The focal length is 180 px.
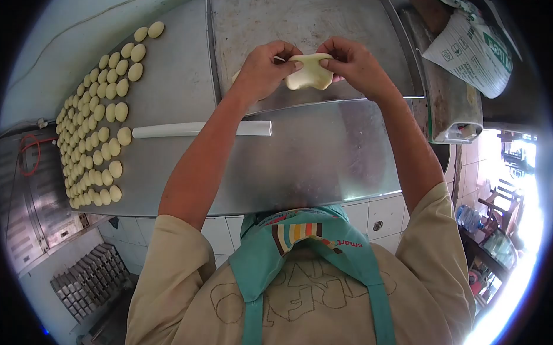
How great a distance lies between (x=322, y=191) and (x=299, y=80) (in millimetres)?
256

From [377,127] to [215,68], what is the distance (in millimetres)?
417

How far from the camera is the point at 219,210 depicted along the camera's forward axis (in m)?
0.459

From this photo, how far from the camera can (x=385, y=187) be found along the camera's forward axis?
1.368 feet

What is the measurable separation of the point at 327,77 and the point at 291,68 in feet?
0.250

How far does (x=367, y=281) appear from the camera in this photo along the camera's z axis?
0.181 m

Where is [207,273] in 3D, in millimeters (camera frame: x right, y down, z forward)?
(-115, 170, 254)

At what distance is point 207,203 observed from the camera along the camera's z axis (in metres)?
0.277

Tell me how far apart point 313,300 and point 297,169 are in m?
0.292

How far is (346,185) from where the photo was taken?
1.373ft

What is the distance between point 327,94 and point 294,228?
0.327m

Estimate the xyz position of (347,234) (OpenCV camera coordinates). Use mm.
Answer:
(122, 108, 282)

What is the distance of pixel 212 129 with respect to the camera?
23.8 centimetres

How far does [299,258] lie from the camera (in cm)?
27.7

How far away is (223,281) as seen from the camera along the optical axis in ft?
0.686

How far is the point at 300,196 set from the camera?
1.427ft

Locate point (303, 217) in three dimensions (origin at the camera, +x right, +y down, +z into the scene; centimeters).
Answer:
(4.9, 8.2, 31.8)
